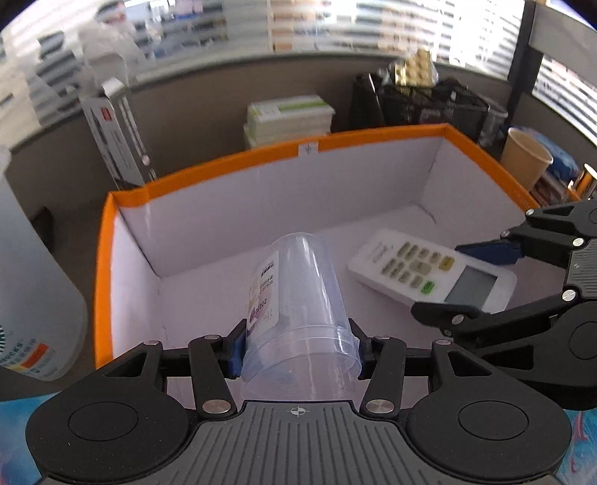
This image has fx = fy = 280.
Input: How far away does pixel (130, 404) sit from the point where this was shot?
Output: The camera is 5.4cm from pixel (130, 404).
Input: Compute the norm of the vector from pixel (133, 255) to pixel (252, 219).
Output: Roughly 9.7cm in a straight line.
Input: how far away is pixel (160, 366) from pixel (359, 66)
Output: Around 37.9cm, point to point.
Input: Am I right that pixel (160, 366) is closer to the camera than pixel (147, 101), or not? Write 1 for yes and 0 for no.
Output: 1
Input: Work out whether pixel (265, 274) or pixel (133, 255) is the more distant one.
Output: Pixel (133, 255), it's more distant.
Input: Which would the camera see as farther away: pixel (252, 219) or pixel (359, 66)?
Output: Pixel (359, 66), I'd say.
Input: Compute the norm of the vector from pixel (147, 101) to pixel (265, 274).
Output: 27.1cm
